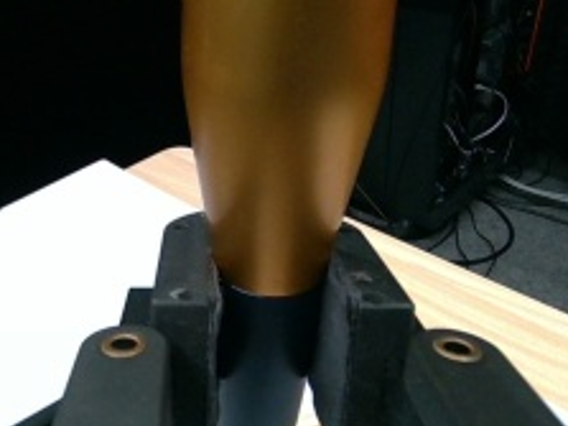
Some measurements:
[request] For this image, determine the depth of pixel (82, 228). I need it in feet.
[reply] Maybe 1.5 feet.
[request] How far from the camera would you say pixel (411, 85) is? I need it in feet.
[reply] Roughly 4.4 feet from the viewpoint.
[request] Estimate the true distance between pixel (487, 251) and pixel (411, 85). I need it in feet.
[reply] Best guess: 1.6 feet.
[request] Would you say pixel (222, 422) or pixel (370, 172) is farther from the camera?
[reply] Pixel (370, 172) is further away.
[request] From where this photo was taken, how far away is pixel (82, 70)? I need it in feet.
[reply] Estimated at 3.3 feet.
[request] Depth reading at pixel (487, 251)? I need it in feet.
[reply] Pixel (487, 251) sits about 5.0 feet away.
